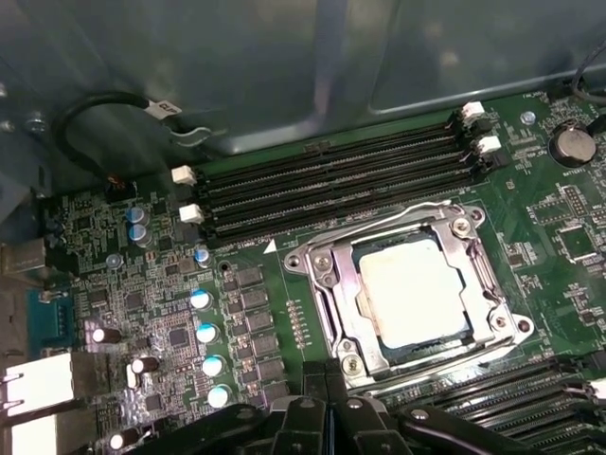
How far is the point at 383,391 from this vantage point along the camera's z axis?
16.0 centimetres

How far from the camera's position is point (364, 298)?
0.168m

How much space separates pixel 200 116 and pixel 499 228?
0.503ft

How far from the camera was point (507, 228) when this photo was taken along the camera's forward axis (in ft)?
0.611

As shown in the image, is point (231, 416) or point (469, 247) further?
point (469, 247)

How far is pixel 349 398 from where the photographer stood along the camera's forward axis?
0.117 m

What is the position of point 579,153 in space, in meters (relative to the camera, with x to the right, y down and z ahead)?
(0.145, -0.041, 0.194)

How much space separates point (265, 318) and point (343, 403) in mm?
59

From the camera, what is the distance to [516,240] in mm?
184

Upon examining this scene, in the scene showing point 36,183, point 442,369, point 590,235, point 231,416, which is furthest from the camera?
point 590,235

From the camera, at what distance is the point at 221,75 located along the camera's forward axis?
148mm

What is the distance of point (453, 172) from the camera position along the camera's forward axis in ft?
0.635

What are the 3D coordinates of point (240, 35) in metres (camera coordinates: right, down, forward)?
(-0.022, -0.070, 0.133)

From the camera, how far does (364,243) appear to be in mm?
178

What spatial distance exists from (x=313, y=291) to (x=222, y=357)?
0.049 m

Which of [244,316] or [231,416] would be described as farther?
[244,316]

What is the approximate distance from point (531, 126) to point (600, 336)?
112 mm
